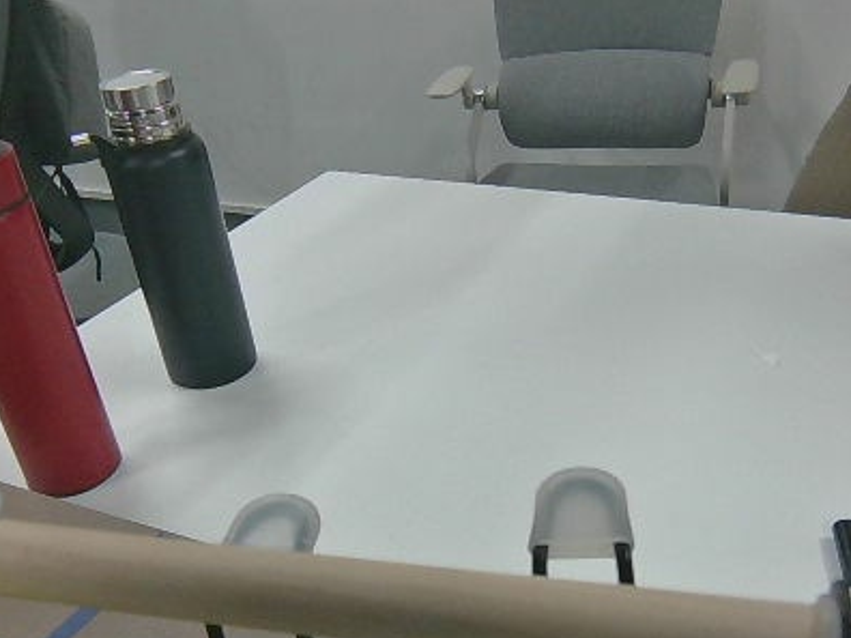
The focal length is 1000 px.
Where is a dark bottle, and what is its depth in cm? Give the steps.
Location: (157, 164)
Endpoints: (128, 73), (223, 383)
Size in pixels = √((223 − 128)² + (383 − 73)²) = 324 px
Actual size ≈ 23.1 cm
Distance from the camera = focal length × actual size ÷ size in pixels = 1000 × 23.1 ÷ 324 = 71.3 cm
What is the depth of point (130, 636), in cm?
41.2
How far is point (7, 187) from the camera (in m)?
0.567
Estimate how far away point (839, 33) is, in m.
1.973
